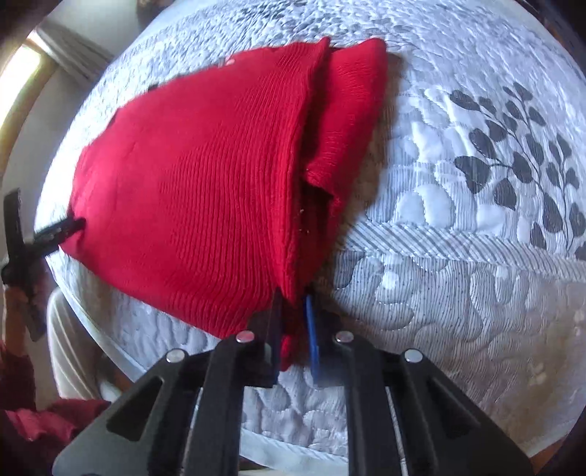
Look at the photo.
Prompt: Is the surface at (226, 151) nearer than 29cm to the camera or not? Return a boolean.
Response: true

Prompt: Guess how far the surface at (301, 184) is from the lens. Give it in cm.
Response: 11.2cm

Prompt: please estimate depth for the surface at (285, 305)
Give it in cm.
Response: 10.9cm

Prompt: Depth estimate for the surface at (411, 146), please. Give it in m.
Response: 0.112m

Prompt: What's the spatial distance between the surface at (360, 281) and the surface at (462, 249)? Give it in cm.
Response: 6.1cm

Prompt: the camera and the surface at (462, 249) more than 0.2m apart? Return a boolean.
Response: false

